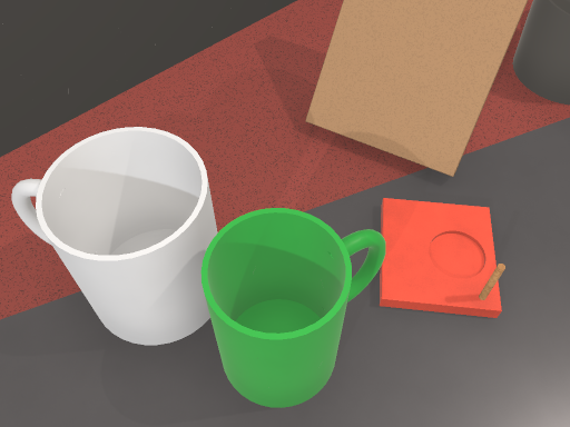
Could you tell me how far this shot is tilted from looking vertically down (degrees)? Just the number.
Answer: 35
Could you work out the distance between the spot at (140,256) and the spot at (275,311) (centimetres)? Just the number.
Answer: 11.9
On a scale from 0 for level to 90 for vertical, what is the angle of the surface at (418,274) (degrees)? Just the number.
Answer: 0
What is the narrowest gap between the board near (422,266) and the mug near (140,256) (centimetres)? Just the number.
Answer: 10.3
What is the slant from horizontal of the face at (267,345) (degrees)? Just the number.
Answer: 90
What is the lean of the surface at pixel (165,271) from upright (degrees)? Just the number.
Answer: 0
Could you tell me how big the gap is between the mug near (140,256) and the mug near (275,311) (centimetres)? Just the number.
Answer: 1.3
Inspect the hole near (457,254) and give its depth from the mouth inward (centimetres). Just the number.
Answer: 0.3
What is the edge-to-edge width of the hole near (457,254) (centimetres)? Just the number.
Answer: 3.8
